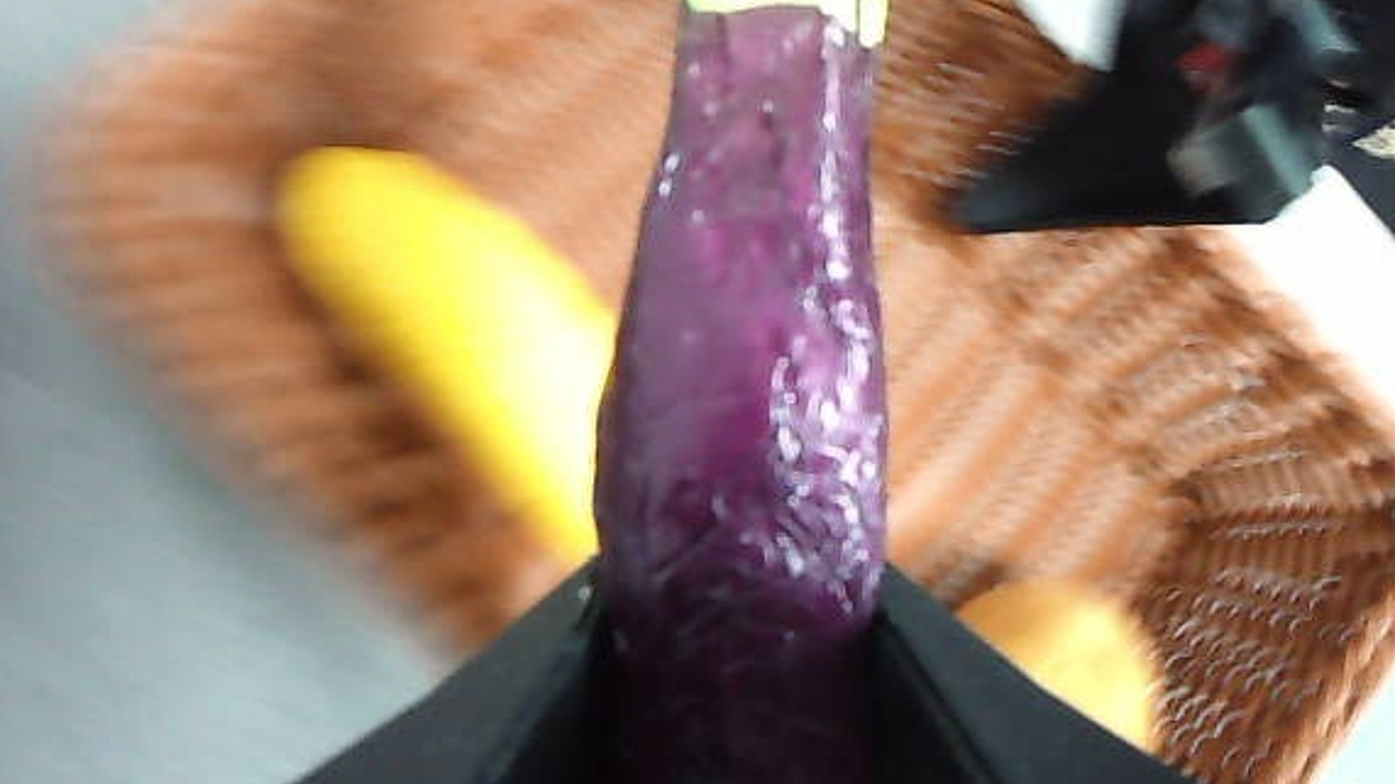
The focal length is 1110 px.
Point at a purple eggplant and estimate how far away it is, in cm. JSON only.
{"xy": [753, 443], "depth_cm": 9.4}
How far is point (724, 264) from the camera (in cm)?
9.7
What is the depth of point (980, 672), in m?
0.086
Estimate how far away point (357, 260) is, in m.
0.296
